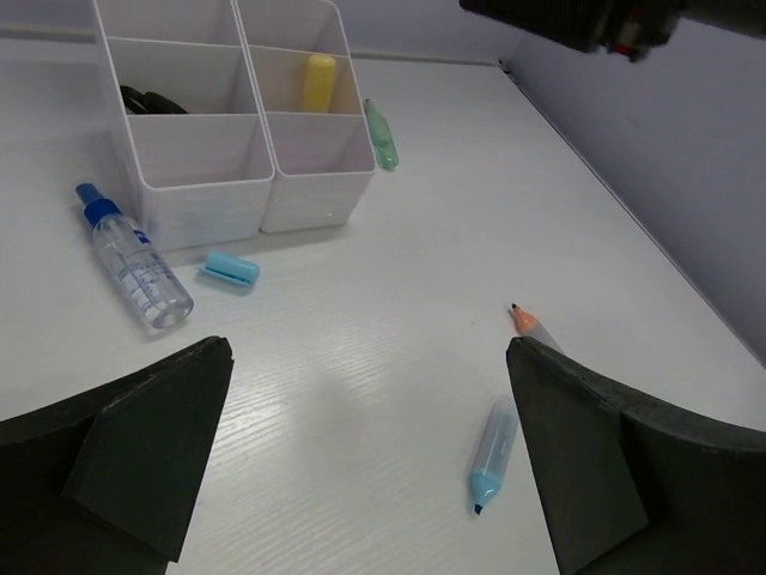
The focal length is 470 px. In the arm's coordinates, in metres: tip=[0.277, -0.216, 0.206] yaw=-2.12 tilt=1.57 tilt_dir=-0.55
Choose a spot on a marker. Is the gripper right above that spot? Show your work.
Marker: pixel (487, 472)
Where the gripper would land: (265, 504)
Error right in the picture ~ 0.157 m
Error up in the picture ~ 0.034 m
Picture right, in the arm's axes = (cos(yaw), sin(yaw)) = (cos(-2.12), sin(-2.12)) = (-0.522, -0.853)
Picture up, in the arm's axes = (-sin(yaw), cos(yaw)) = (0.853, -0.522)
Move = error right * picture right + error up * picture up = 0.157 * (-0.522, -0.853) + 0.034 * (0.853, -0.522) = (-0.053, -0.152) m
New position = tip + move = (0.277, -0.216) + (-0.053, -0.152) = (0.224, -0.368) m
Distance to move = sqrt((-0.053)**2 + (-0.152)**2) = 0.161 m
Lined up (within 0.02 m)? 0.161 >= 0.02, so no
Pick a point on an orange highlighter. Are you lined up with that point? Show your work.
Orange highlighter: pixel (528, 326)
Where the gripper would land: (265, 504)
Error right in the picture ~ 0.222 m
Error up in the picture ~ 0.178 m
Picture right, in the arm's axes = (cos(yaw), sin(yaw)) = (cos(-2.12), sin(-2.12)) = (-0.522, -0.853)
Picture up, in the arm's axes = (-sin(yaw), cos(yaw)) = (0.853, -0.522)
Move = error right * picture right + error up * picture up = 0.222 * (-0.522, -0.853) + 0.178 * (0.853, -0.522) = (0.036, -0.282) m
New position = tip + move = (0.277, -0.216) + (0.036, -0.282) = (0.313, -0.498) m
Distance to move = sqrt(0.036**2 + (-0.282)**2) = 0.284 m
Lined up (within 0.02 m)? 0.284 >= 0.02, so no
